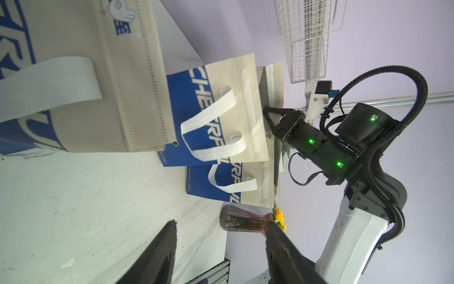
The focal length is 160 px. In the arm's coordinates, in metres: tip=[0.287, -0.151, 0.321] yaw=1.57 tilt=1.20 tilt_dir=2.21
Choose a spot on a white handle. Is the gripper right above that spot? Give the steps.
White handle: at (220, 152)
Spot straight below the gripper: (33, 190)
Gap right in the image ≈ 0.165 m
Gap up in the image ≈ 0.053 m
Image right, in the arm's axes = (cos(yaw), sin(yaw)) = (cos(1.57), sin(1.57)) = (0.001, 1.000)
Image up, in the arm's axes = (-sin(yaw), cos(yaw)) = (-1.000, 0.001)
Move = gap right × image right + gap up × image up = 0.165 × (0.001, 1.000) + 0.053 × (-1.000, 0.001) = (-0.053, 0.165) m
Goal = tip + move = (0.287, -0.151) + (-0.053, 0.165) = (0.234, 0.014) m
Distance to move = √((-0.053)² + 0.165²) = 0.173 m
Lined up (within 0.02 m)? 0.173 ≥ 0.02, so no
